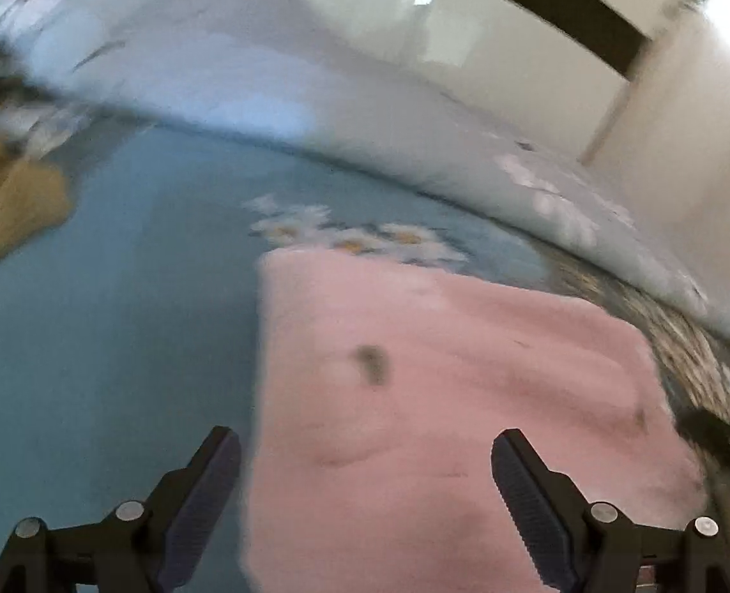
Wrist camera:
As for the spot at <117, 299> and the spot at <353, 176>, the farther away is the spot at <353, 176>.
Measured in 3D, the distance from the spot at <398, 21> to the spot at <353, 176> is 1356 millimetres.
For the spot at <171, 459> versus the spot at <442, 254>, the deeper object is the spot at <442, 254>.
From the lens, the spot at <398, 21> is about 1364 millimetres away.
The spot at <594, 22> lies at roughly 1257 millimetres from the camera.
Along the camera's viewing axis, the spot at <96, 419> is 164 millimetres out.
